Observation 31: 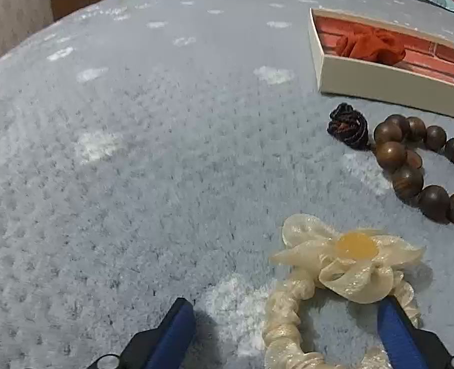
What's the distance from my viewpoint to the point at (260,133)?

About 21.3 centimetres.

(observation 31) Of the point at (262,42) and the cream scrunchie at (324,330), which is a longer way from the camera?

The point at (262,42).

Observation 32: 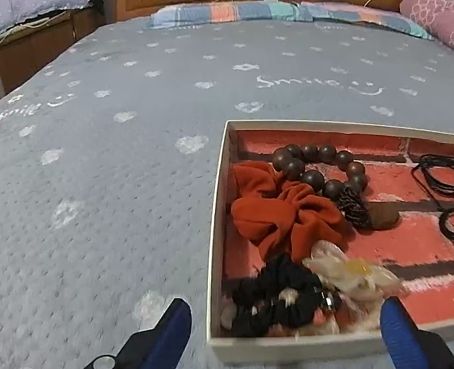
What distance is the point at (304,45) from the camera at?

About 79.9 centimetres.

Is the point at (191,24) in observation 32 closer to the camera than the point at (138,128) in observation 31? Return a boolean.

False

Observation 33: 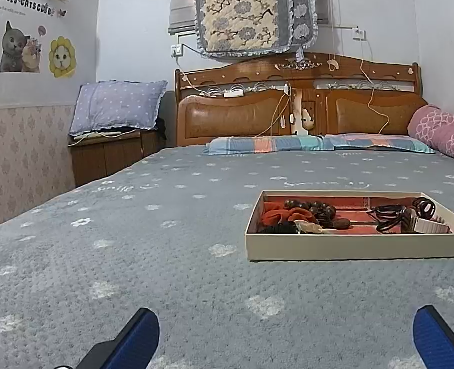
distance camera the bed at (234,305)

About 29.2 centimetres.

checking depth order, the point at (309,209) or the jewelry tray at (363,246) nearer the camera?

The jewelry tray at (363,246).

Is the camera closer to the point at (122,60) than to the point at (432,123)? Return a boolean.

False

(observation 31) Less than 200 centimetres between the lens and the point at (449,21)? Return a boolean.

True

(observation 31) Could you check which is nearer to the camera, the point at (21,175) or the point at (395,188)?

The point at (395,188).

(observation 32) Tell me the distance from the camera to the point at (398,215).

About 23.7 centimetres.

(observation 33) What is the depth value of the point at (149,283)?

About 34.7 centimetres.

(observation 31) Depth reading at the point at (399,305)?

About 9.1 centimetres.

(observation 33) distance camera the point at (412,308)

About 24.3 centimetres.

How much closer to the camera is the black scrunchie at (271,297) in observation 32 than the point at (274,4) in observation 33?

180.7 centimetres.

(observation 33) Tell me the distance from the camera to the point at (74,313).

About 28.0 centimetres.

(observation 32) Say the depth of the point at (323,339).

About 13.6 centimetres.

